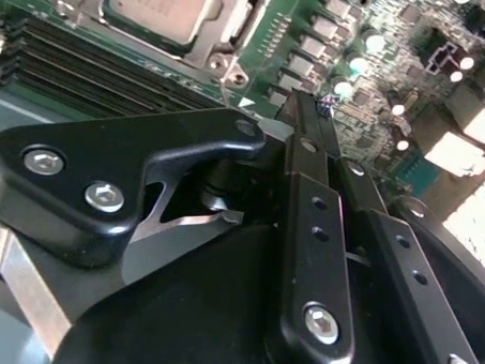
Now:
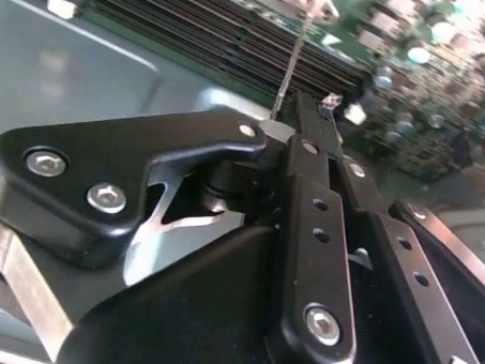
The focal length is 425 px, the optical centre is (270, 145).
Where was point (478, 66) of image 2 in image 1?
[381, 121]
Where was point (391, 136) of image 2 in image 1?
hidden
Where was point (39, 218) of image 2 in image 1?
on the gripper
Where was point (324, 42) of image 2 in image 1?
[240, 104]
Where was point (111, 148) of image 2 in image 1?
on the gripper
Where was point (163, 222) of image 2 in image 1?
on the gripper
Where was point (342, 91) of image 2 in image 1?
hidden
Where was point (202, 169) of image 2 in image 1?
on the gripper
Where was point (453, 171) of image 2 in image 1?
hidden
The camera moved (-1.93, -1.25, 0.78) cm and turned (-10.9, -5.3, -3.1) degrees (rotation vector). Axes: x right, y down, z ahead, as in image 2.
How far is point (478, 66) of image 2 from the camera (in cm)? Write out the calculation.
In image 1: (381, 121)
Lens distortion: small
With the camera's turn undone = (381, 121) rotated by (10.9, 5.3, 3.1) degrees = (432, 44)
Shift in x = 432 - 478 = -46 px
Pixels from centre = 432 - 270 = 162 px
Depth = (focal length × move right - pixels from centre × move ahead) / shift = (425 × (-1.93) - 162 × 0.78) / (-46) = (-820.25 - 126.36) / (-46) = -946.61 / (-46) = 20.6 cm
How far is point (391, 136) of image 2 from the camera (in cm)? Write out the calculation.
In image 1: hidden, so can't triangulate
Depth ≈ 22.8 cm
